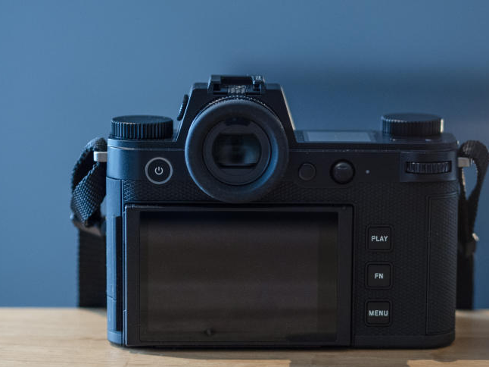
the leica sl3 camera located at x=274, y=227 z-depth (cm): 52.7
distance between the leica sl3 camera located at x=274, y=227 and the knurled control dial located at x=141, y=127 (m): 0.065
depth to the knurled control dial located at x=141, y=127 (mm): 521
